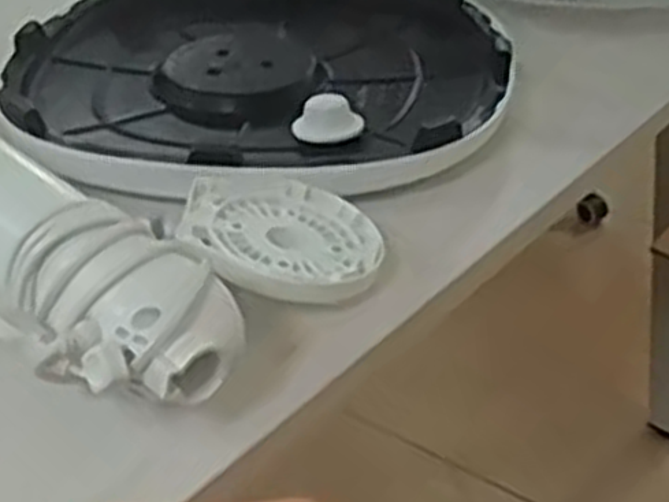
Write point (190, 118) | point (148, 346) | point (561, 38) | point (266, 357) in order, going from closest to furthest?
point (148, 346) < point (266, 357) < point (190, 118) < point (561, 38)

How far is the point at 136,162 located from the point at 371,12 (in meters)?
0.36

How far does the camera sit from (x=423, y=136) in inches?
29.30

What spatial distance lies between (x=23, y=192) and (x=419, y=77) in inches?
14.01

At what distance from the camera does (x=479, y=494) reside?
5.262ft

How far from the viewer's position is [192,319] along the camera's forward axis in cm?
52.7

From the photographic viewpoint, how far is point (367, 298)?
0.65m

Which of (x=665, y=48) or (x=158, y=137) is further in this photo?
(x=665, y=48)

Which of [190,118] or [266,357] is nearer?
[266,357]

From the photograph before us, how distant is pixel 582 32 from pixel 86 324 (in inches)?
26.24

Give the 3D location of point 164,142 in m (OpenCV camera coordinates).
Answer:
(-0.121, -0.078, 0.778)

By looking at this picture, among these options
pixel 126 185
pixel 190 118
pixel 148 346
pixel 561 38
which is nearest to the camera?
pixel 148 346

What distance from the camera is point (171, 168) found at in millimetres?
714

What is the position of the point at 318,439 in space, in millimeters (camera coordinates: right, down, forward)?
(-24, 281, 1642)

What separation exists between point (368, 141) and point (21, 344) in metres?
0.33

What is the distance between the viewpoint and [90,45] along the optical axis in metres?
0.92

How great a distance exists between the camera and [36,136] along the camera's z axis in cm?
76.1

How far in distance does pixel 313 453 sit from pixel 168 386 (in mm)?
1165

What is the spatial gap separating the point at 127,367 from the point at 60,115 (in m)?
0.35

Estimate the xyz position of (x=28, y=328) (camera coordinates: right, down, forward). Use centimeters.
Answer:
(-15.2, 3.8, 54.5)

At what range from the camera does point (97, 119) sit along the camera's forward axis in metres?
0.81

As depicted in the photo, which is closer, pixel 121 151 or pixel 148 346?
pixel 148 346

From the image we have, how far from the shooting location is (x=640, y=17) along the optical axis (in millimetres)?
1008
